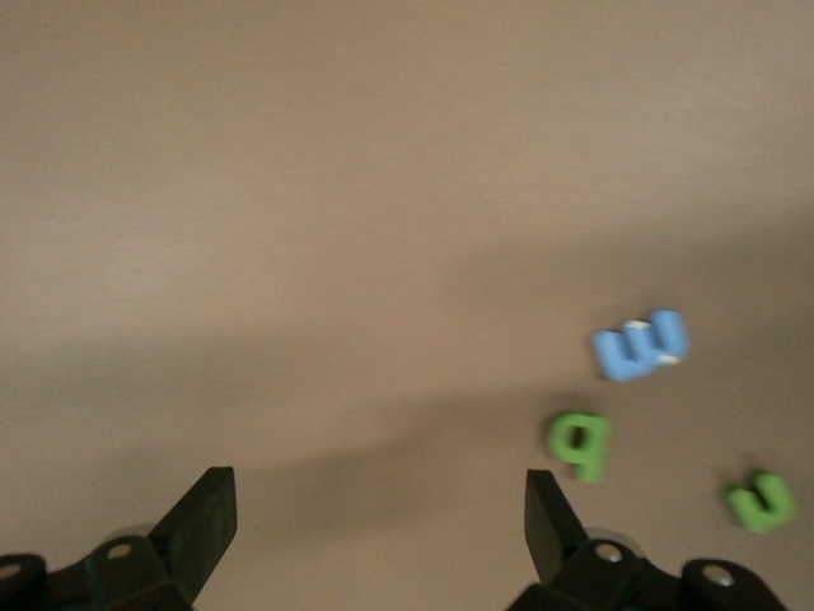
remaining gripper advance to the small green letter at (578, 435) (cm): 6.9
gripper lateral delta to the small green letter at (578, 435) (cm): right 8.9
